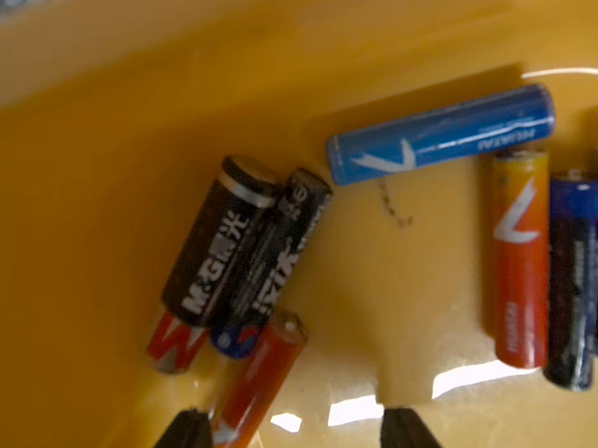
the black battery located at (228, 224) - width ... 13 millimeters.
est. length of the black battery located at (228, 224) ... 36 millimeters.
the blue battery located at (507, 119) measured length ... 43 millimeters.
